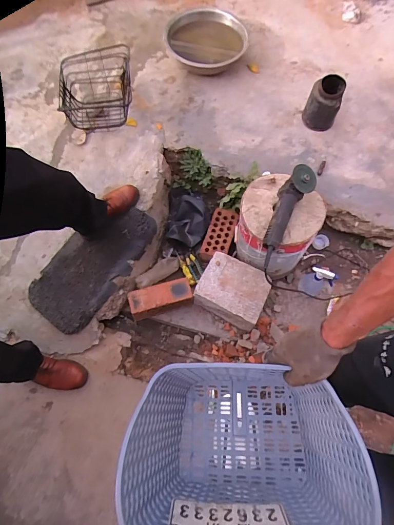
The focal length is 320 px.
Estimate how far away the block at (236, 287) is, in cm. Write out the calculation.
Opposite edges: (201, 275), (262, 309)
Actual size ≈ 26.8 cm
Apparent size = √((262 − 201)² + (309 − 275)²) = 70 px
Distance from the camera = focal length × actual size / apparent size = 320 × 26.8 / 70 = 122.5 cm
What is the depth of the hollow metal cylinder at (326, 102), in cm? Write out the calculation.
Opposite edges: (336, 74), (313, 130)
Actual size ≈ 25.0 cm
Apparent size = √((336 − 313)² + (130 − 74)²) = 61 px
Distance from the camera = focal length × actual size / apparent size = 320 × 25.0 / 61 = 131.1 cm
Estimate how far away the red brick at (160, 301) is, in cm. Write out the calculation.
Opposite edges: (129, 307), (191, 289)
Actual size ≈ 24.8 cm
Apparent size = √((191 − 129)² + (307 − 289)²) = 65 px
Distance from the camera = focal length × actual size / apparent size = 320 × 24.8 / 65 = 122.1 cm
